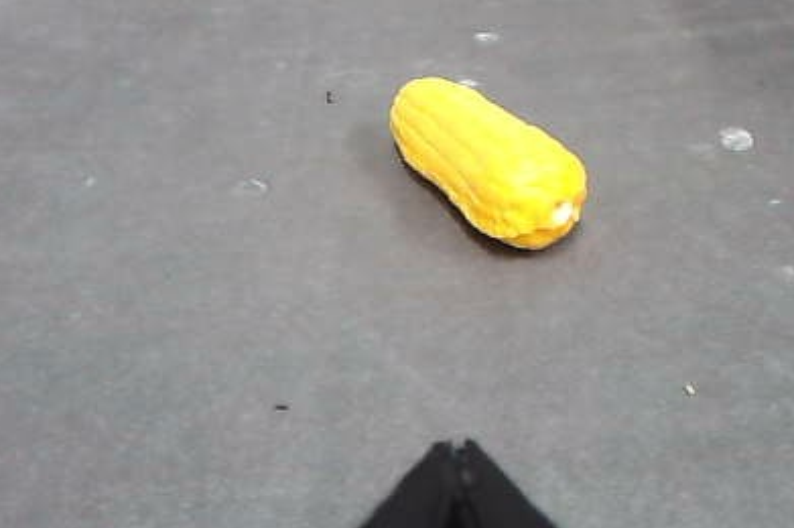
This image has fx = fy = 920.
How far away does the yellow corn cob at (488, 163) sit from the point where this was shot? about 35.9cm
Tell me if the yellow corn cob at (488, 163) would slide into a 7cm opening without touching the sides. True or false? true
